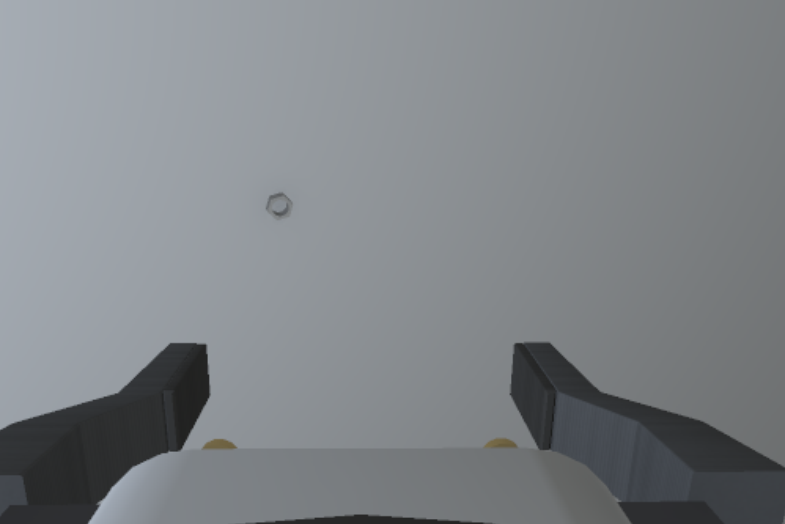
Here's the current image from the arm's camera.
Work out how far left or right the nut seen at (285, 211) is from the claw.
Left 3.2 centimeters.

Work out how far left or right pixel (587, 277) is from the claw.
Right 12.5 centimeters.

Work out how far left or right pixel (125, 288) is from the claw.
Left 9.8 centimeters.

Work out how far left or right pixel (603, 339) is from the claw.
Right 14.4 centimeters.

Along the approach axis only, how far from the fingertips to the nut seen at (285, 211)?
~11.8 centimeters.

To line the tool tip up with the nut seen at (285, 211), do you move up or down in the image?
Up.

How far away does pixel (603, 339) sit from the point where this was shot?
~33.0 centimeters.

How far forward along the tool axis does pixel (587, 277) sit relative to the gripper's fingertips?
~17.8 centimeters.

